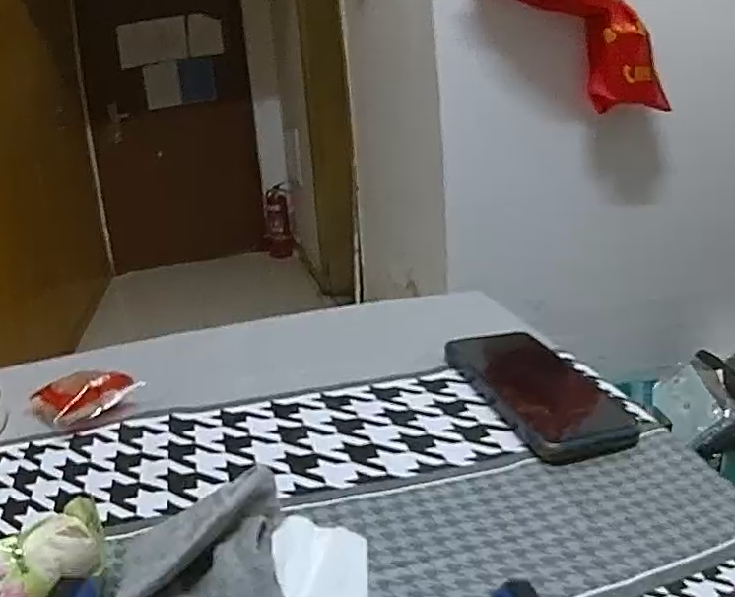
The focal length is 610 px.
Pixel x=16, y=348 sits 1.8 metres from the camera.
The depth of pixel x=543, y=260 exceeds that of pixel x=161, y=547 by 1.2 metres.
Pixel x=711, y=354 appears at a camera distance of 1.6 metres.
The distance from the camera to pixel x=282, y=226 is 3.7 metres.
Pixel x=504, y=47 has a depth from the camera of 1.3 metres.
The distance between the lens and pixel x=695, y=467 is 0.3 metres.
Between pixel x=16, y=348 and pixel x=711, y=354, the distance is 2.2 metres.
